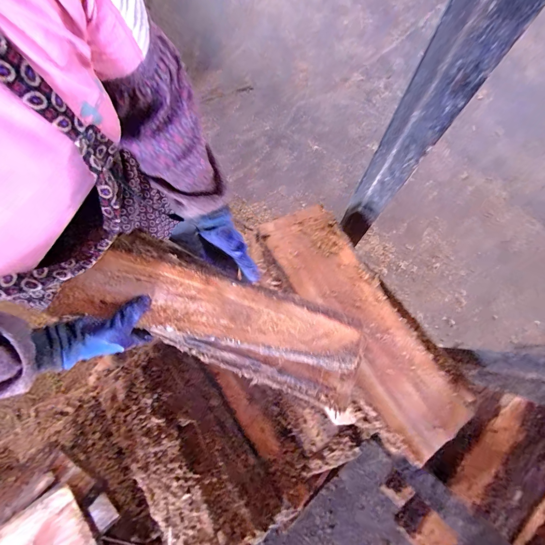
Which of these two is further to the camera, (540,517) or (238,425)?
(238,425)

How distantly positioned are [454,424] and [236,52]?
6.182ft

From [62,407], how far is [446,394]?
2.847 feet

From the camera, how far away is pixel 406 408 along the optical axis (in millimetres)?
531

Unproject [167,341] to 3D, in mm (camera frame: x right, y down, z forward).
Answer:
(-177, 117, 484)

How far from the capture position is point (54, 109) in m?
0.210

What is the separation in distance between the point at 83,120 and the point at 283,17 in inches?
70.06

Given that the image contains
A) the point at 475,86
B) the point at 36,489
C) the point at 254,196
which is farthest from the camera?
the point at 254,196

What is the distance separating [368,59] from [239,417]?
1.683m

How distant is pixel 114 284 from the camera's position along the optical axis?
449 mm

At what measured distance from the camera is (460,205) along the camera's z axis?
125.2 centimetres

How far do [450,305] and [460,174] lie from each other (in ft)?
1.941

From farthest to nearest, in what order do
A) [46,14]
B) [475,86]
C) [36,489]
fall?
[36,489] → [475,86] → [46,14]

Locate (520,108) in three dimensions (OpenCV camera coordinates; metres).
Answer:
(1.161, -0.769, 1.340)

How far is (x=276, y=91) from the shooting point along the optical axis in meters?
1.414

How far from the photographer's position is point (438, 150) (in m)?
1.269

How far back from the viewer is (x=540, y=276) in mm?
1217

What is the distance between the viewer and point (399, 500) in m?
0.766

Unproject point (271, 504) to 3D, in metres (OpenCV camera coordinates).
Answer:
(-0.002, 0.502, 0.620)

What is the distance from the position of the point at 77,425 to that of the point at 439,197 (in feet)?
4.933

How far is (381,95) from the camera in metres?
1.322

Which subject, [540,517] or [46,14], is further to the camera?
[540,517]

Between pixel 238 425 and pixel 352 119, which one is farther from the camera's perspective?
pixel 352 119
